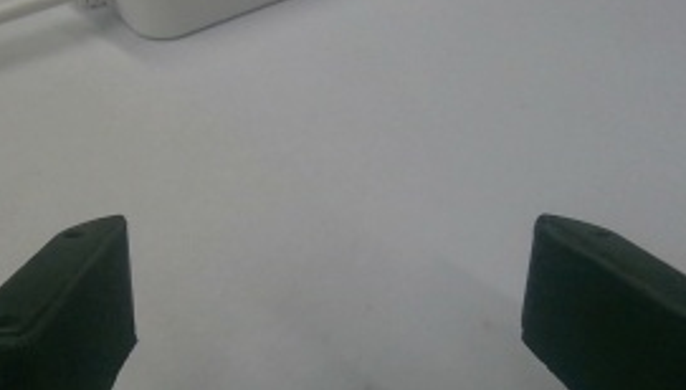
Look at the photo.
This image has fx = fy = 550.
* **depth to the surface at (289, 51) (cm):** 23
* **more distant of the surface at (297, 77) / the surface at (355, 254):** surface at (297, 77)
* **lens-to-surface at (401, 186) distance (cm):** 18
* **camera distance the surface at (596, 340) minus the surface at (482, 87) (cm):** -13
